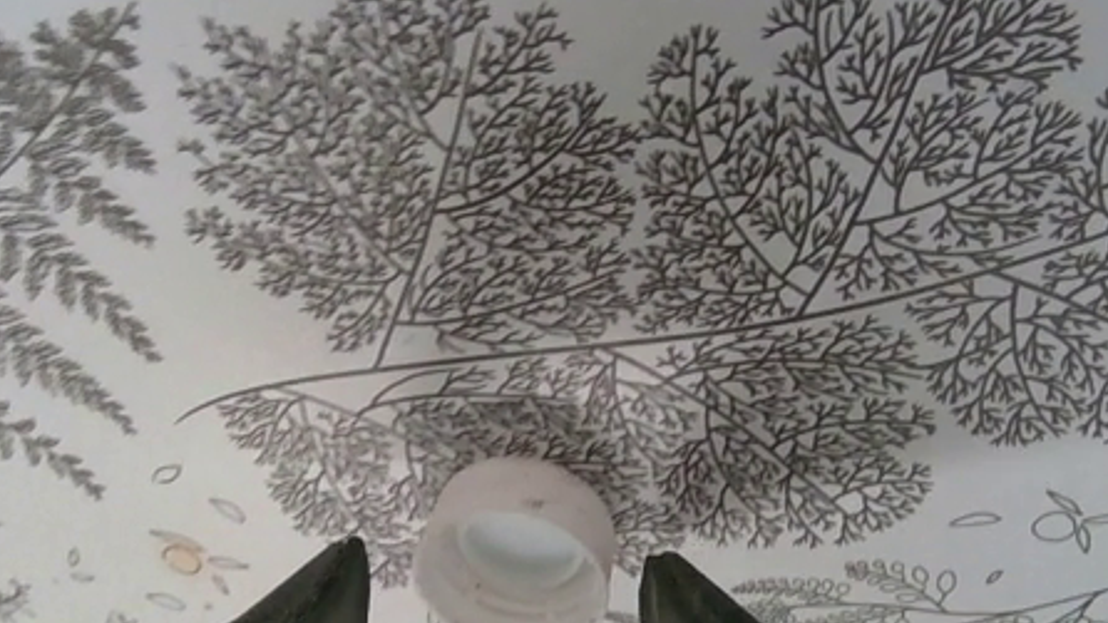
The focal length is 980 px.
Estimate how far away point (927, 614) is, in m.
0.155
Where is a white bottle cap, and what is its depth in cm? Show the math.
Pixel: (520, 542)
Endpoints: (423, 534), (610, 571)
Apparent span = √((610 - 423)² + (571 - 534)²) = 191 px
Real span ≈ 2.9 cm
Distance = focal length · real span / apparent span = 980 · 2.9 / 191 = 14.9 cm
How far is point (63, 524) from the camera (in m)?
0.187
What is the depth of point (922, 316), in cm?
12.5
